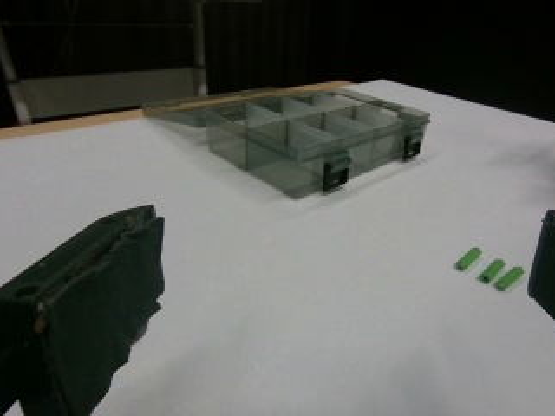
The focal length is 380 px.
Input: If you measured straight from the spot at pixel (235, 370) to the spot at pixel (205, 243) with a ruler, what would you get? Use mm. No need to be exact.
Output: roughly 97 mm
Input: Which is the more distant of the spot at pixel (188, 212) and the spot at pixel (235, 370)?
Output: the spot at pixel (188, 212)
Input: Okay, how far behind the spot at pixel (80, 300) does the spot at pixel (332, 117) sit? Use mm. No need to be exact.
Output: roughly 299 mm
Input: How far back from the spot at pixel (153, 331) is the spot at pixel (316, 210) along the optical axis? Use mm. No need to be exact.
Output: roughly 103 mm
